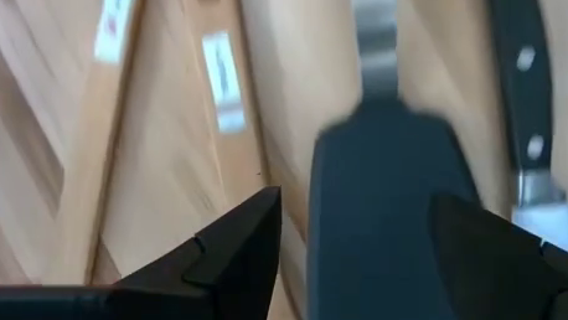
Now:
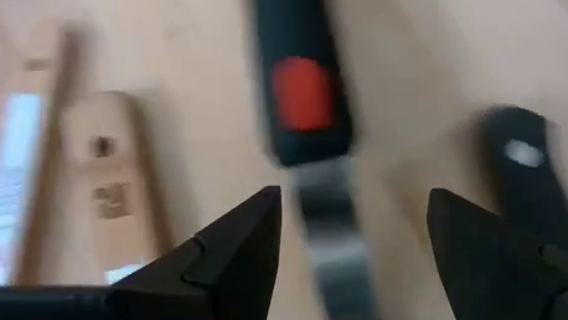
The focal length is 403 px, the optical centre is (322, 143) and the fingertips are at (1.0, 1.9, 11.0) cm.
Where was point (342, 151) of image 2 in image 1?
out of view
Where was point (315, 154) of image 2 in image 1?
out of view
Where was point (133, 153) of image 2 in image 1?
out of view
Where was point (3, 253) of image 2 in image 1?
[120, 25]
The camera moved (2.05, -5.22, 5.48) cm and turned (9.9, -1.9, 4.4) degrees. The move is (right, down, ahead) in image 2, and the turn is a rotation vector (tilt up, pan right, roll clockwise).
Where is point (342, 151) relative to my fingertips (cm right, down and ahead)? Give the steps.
In image 1: out of view, so can't triangulate
Estimated depth ≈ 10.9 cm
Right of the camera = (x - centre x) * depth / focal length = (342 - 322) * 10.9 / 403 = 0.5 cm
Down from the camera = (y - centre y) * depth / focal length = (151 - 143) * 10.9 / 403 = 0.2 cm
From the fingertips = (right, down, depth) - fingertips = (0.5, 0.2, 10.9) - (1.0, 1.9, 11.0) = (-0.5, -1.7, -0.1) cm
Between the fingers? maybe
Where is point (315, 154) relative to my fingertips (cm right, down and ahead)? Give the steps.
In image 1: out of view, so can't triangulate
Estimated depth ≈ 10.8 cm
Right of the camera = (x - centre x) * depth / focal length = (315 - 322) * 10.8 / 403 = -0.2 cm
Down from the camera = (y - centre y) * depth / focal length = (154 - 143) * 10.8 / 403 = 0.3 cm
From the fingertips = (right, down, depth) - fingertips = (-0.2, 0.3, 10.8) - (1.0, 1.9, 11.0) = (-1.2, -1.6, -0.2) cm
Between the fingers? maybe
